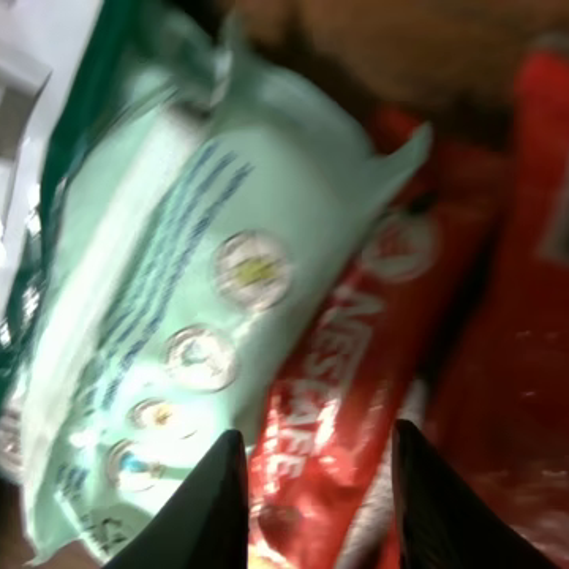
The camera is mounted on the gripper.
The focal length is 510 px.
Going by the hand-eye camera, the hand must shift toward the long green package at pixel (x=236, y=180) up.
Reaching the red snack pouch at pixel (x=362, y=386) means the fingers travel 0.4 inches right, 0.5 inches up and 0.3 inches forward.
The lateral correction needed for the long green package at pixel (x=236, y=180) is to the left.
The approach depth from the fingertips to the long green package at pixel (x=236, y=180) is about 0.5 inches.
